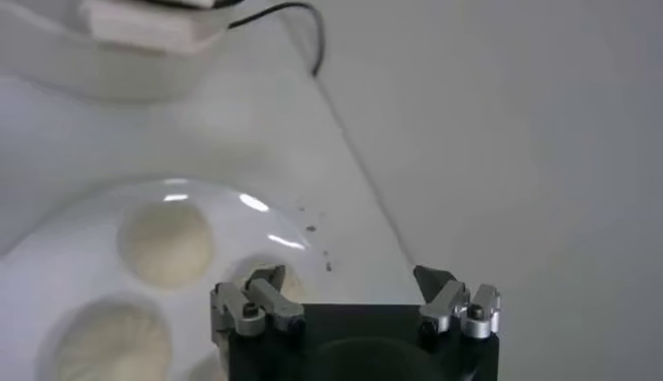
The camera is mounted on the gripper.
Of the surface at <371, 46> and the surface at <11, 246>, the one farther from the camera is the surface at <371, 46>.
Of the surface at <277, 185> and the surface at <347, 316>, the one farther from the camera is the surface at <277, 185>.
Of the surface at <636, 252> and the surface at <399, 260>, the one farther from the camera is the surface at <399, 260>.
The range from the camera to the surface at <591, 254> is thirty-seven centimetres.
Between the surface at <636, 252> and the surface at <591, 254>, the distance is four centimetres.
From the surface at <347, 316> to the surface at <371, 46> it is forty-nine centimetres.
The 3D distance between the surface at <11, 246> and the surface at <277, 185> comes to twenty-five centimetres.
